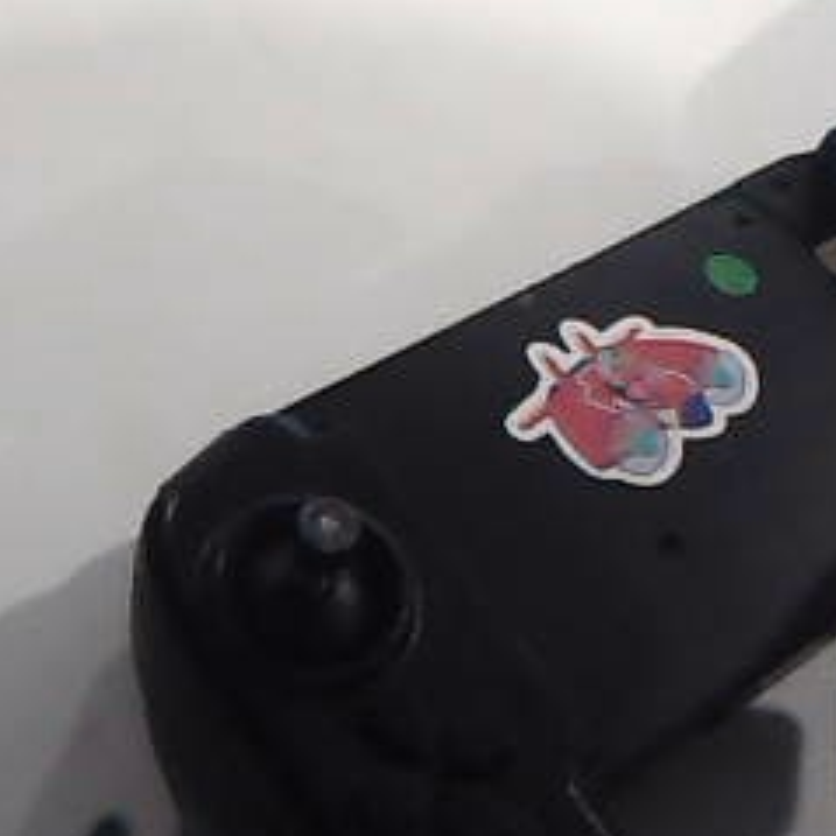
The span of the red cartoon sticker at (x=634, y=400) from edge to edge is 1.4 inches.
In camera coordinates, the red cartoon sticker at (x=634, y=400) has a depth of 11.2 inches.
